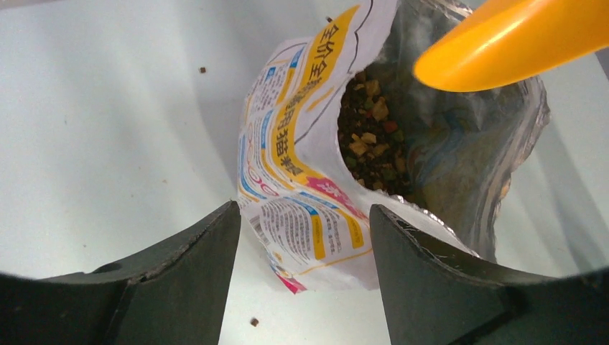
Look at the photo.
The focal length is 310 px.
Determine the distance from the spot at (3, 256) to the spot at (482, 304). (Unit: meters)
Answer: 0.509
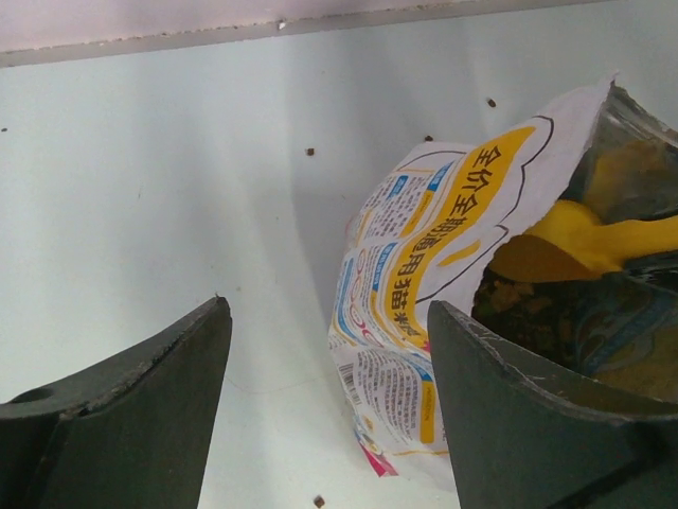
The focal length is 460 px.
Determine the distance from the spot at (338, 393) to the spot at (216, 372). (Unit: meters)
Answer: 0.345
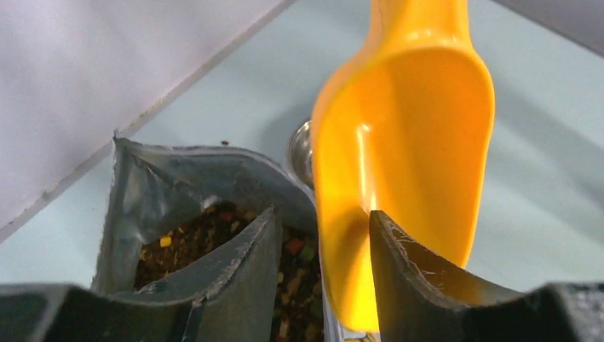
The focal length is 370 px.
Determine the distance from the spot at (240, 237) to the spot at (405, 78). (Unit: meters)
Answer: 0.071
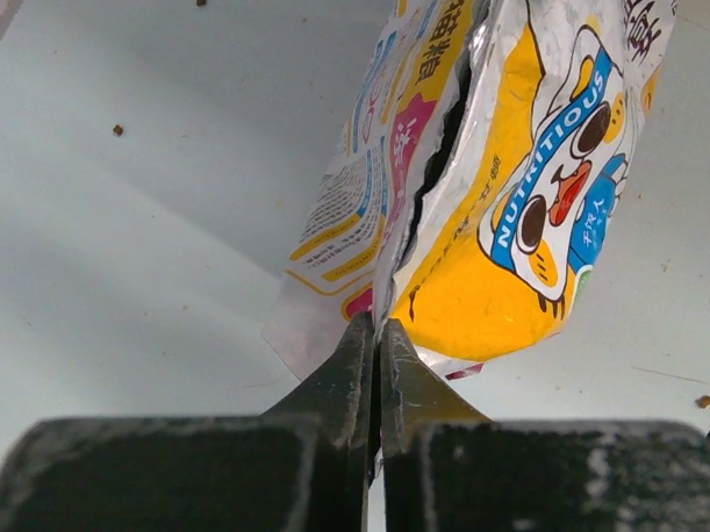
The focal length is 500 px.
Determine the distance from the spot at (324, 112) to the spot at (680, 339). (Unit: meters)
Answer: 0.340
